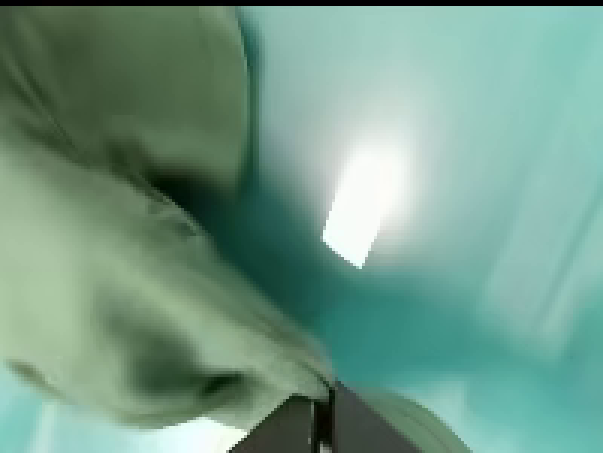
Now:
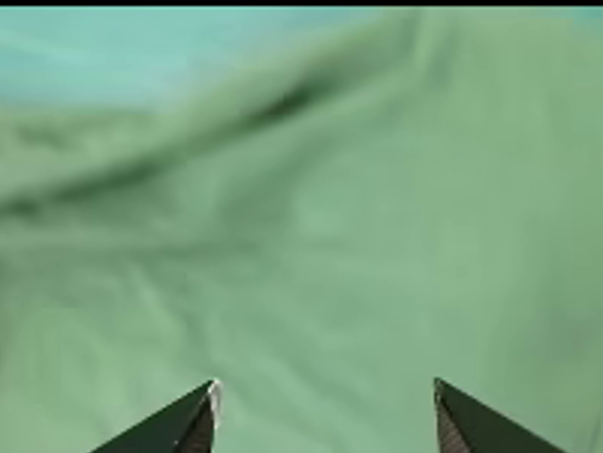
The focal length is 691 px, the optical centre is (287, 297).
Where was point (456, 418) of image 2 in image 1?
on the gripper
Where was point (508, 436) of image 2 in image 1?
on the gripper
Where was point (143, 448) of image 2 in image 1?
on the gripper
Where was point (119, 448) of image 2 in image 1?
on the gripper
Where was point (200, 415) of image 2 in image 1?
on the gripper
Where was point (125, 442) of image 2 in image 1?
on the gripper
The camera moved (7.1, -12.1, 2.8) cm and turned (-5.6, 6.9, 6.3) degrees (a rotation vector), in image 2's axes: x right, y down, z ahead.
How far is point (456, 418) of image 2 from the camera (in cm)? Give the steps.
Same point in image 1: it moves with the camera, so can't triangulate
Depth ≈ 15.3 cm
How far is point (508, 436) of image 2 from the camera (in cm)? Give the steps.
Same point in image 1: it moves with the camera, so can't triangulate
Depth ≈ 13.7 cm
